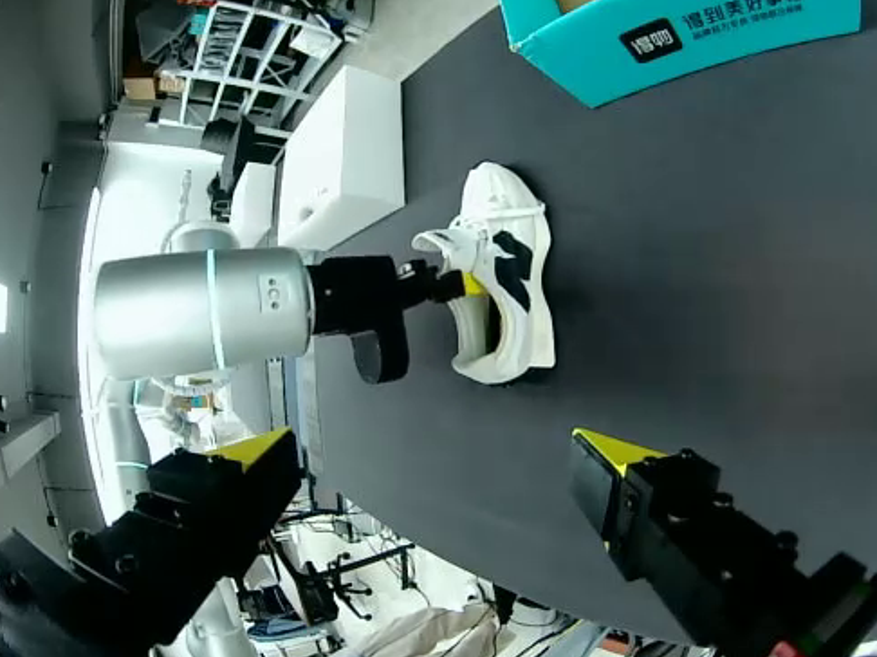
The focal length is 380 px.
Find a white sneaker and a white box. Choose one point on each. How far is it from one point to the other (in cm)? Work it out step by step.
White sneaker: at (498, 240), depth ≈ 44.1 cm
White box: at (341, 183), depth ≈ 62.2 cm
Gap in the image plane ≈ 27.1 cm
Depth gap = 62.2 - 44.1 = 18.1 cm
Straight-line distance = sqrt(gap in the image plane^2 + depth gap^2) = sqrt(27.1^2 + 18.1^2) = 32.6 cm
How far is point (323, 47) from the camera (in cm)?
290.7
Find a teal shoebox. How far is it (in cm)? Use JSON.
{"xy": [683, 38], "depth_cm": 24.7}
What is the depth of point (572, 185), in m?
0.433
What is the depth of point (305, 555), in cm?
339.2
